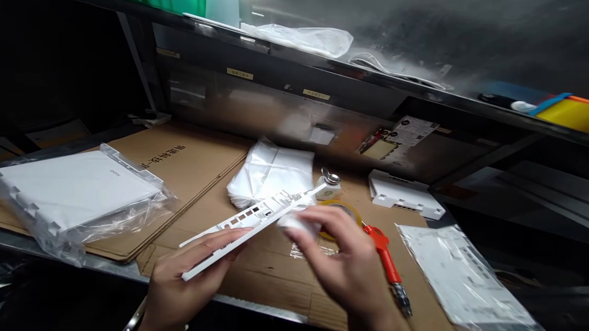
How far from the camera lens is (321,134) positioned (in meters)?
0.54

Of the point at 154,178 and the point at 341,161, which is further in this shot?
the point at 341,161

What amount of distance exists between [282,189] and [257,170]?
0.11m

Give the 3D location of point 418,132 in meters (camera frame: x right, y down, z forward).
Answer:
(0.360, -0.127, 0.477)

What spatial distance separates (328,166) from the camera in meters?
0.64

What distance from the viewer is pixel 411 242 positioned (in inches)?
17.44

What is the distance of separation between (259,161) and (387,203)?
0.44 m

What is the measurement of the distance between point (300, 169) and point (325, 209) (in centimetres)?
33.7

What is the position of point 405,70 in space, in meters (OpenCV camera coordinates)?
(0.264, -0.299, 0.382)

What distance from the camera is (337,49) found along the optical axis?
31.7 centimetres

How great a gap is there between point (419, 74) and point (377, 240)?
52.7cm

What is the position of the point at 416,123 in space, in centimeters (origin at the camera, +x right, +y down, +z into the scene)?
(34.2, -15.5, 46.1)

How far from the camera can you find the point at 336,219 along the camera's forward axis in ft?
0.58

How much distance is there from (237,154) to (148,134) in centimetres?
30.0

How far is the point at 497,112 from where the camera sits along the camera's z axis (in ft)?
1.12

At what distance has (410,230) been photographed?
0.47 metres

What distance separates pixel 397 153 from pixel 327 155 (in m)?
0.23

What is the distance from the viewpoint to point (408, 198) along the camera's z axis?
53.7 centimetres

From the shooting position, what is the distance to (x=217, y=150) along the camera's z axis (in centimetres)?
54.2
